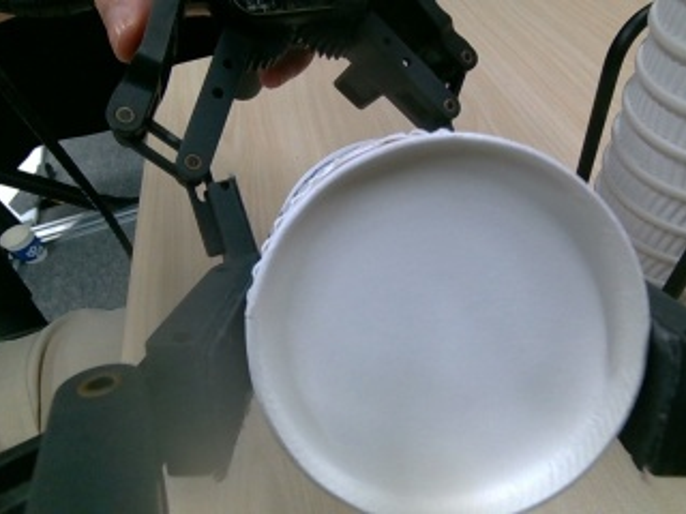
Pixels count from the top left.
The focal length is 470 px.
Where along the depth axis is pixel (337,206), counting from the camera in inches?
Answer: 2.8 in
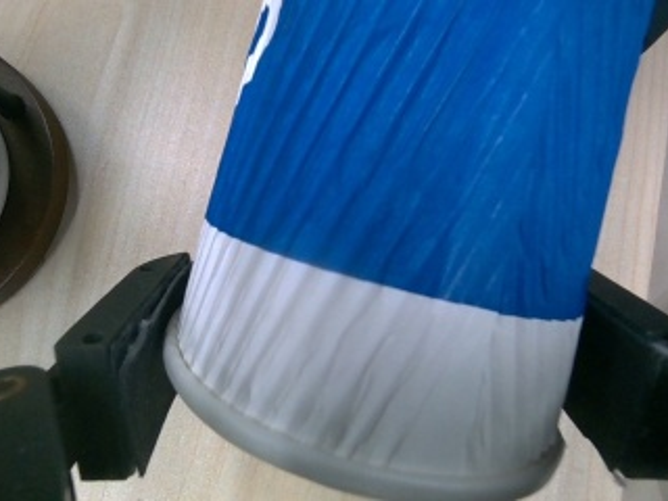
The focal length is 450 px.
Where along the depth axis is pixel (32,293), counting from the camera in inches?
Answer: 6.0 in
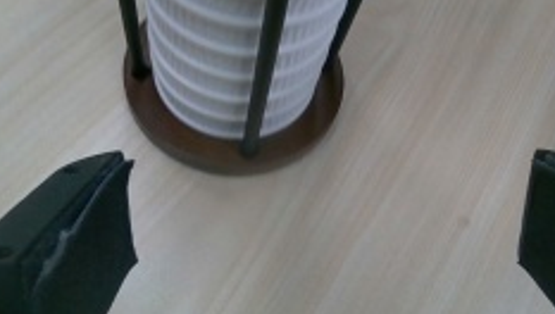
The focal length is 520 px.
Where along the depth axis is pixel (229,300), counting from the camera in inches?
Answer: 8.3 in
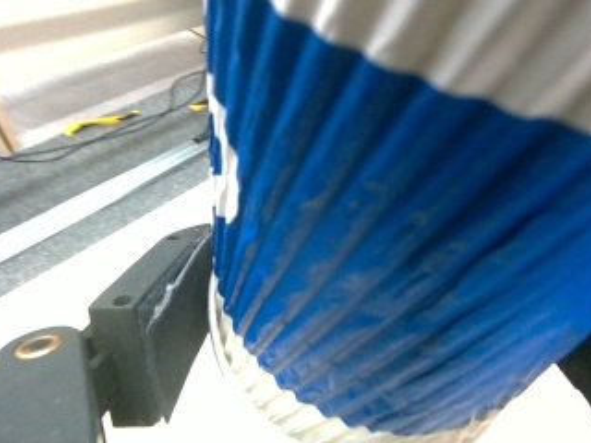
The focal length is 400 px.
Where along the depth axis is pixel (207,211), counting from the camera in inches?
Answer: 22.0 in
